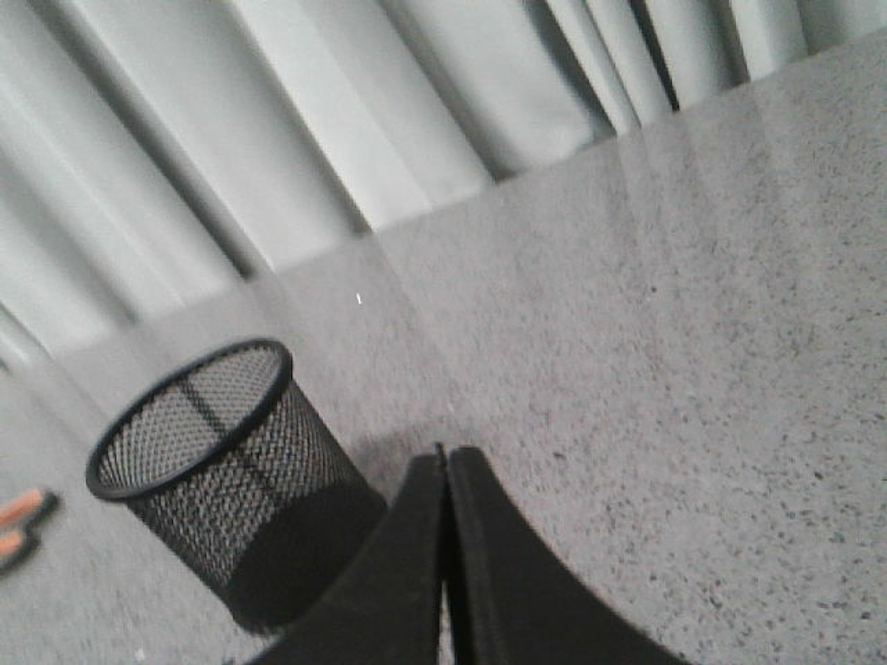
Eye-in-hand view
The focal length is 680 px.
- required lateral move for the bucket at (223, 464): left
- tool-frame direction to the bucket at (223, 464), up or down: down
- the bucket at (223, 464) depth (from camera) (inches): 9.4
